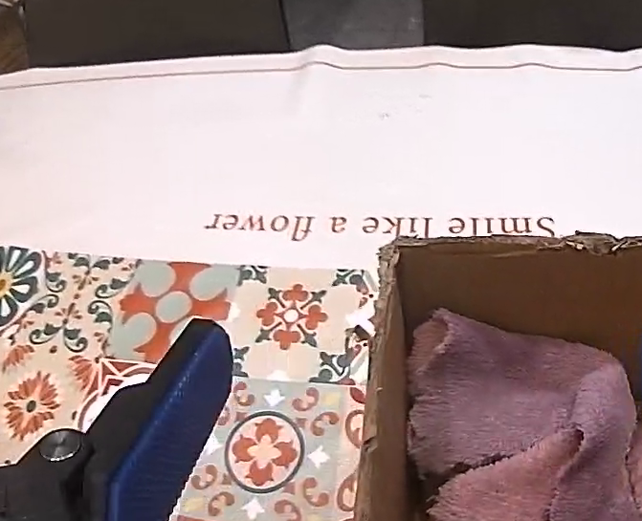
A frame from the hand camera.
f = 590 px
Q1. Quick one: depth of the point at [366, 115]? Answer in centimeters. A rough figure will do. Spell it out.
A1. Fifty-four centimetres

Q2. depth from camera for the point at [69, 476]
Answer in centimeters. A rough figure will do. Spell it out.
A2. Eight centimetres

Q3. How far into the scene is the point at [558, 407], counting from the camera? Answer in centimeters. A rough figure will do. Spell it out.
A3. Twenty-four centimetres

Q4. Please report the distance between the lens and the point at [366, 117]. Answer in centimeters. A rough figure will do. Spell it out.
A4. Fifty-four centimetres

Q5. I'd like to know the distance between the point at [123, 122] and the point at [238, 498]. Answer in centimeters. A rough figure will do. Spell it out.
A5. Forty-three centimetres

Q6. Pick the nearer of the point at [611, 120] and the point at [238, 498].
A6. The point at [238, 498]

